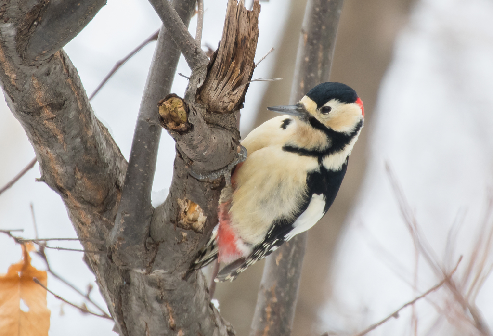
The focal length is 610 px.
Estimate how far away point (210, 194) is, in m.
0.32
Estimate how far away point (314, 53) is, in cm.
41.8
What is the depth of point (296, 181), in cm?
37.8
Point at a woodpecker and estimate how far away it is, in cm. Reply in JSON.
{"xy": [285, 178], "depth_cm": 37.6}
